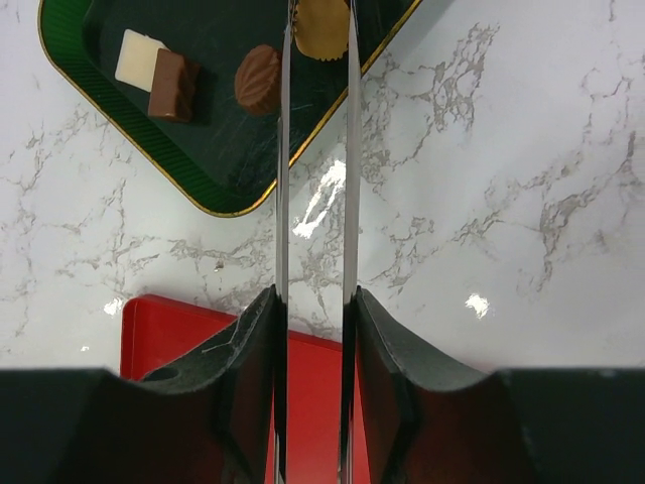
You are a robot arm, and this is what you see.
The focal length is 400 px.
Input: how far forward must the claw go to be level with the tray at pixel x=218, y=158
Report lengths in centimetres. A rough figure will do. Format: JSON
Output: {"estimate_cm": 11}
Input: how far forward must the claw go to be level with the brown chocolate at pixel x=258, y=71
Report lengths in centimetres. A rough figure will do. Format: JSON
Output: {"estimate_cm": 11}
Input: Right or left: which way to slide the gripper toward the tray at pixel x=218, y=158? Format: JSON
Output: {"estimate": "left"}
